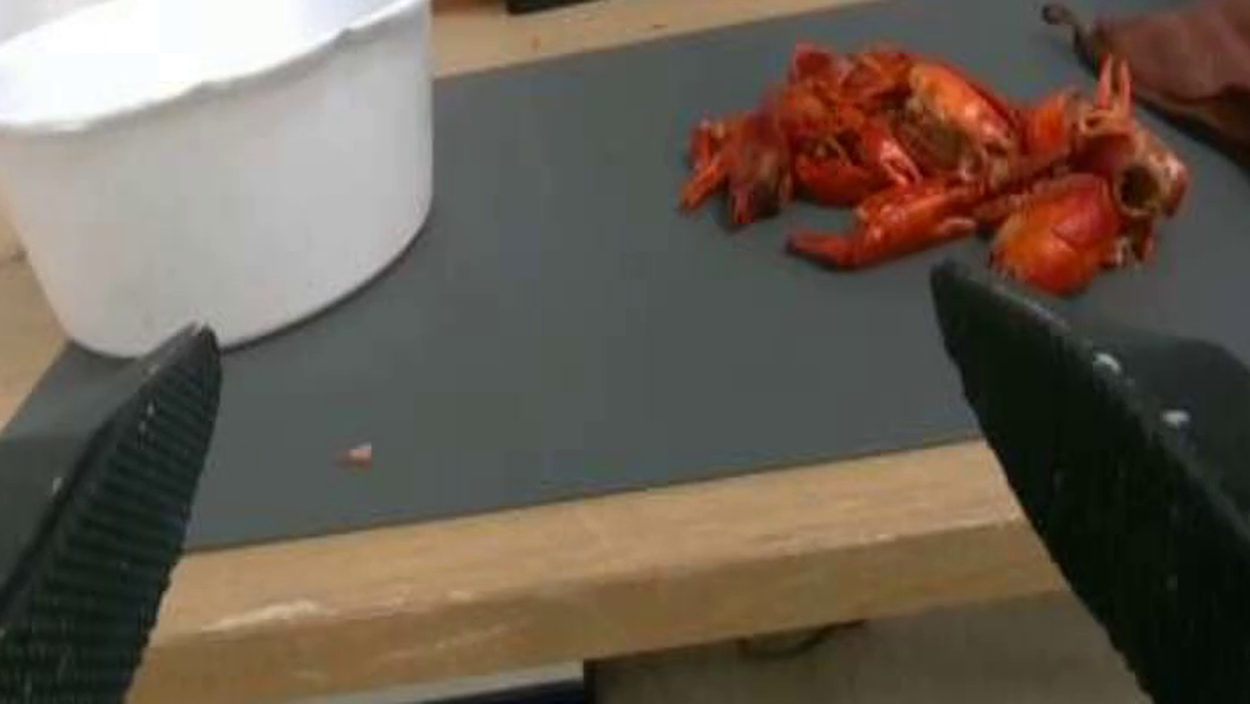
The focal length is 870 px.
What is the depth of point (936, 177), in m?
0.36
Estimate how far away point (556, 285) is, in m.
0.36
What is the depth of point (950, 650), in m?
1.17
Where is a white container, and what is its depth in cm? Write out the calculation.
Location: (213, 131)
Edges: (9, 221), (432, 94)
Apparent span = √((432 − 9)² + (221 − 94)²) = 442 px
Actual span ≈ 18.9 cm
Depth = focal length × actual span / apparent span = 870 × 18.9 / 442 = 37.2 cm
